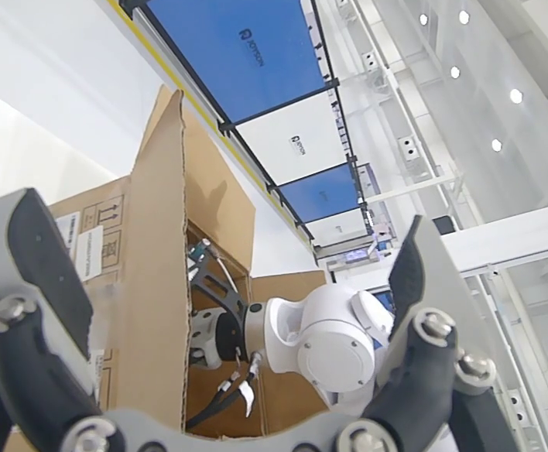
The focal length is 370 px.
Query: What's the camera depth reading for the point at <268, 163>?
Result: about 4.08 metres
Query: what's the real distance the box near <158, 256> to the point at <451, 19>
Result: about 8.04 metres
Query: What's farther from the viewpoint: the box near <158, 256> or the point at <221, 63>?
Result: the point at <221, 63>
